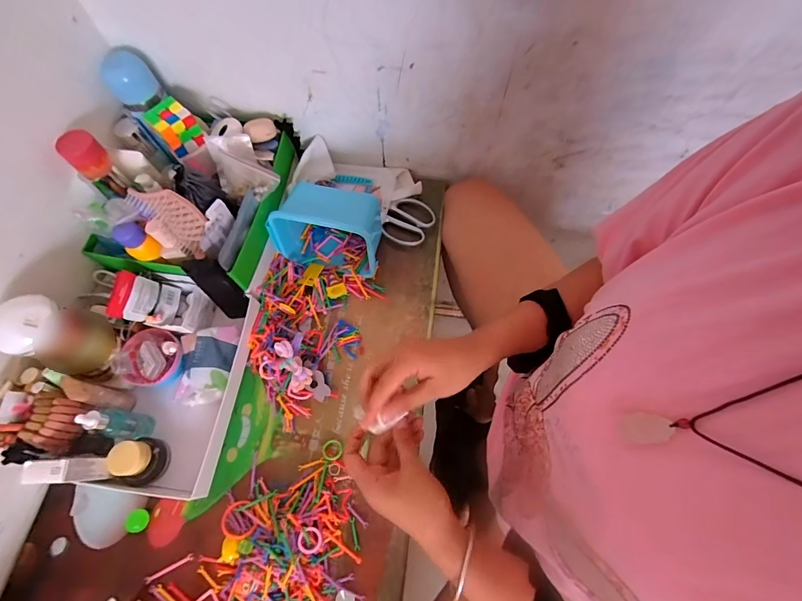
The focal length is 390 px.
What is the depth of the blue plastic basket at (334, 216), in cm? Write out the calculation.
Edge pixels: (268, 218), (380, 240)
True size ≈ 19.5 cm
Size in pixels = √((380 − 268)² + (240 − 218)²) = 114 px
Distance = focal length × true size ÷ size in pixels = 390 × 19.5 ÷ 114 = 66.7 cm
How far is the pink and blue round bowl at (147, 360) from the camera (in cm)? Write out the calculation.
Edge pixels: (111, 361), (182, 360)
True size ≈ 10.8 cm
Size in pixels = √((182 − 111)² + (361 − 360)²) = 71 px
Distance = focal length × true size ÷ size in pixels = 390 × 10.8 ÷ 71 = 59.3 cm
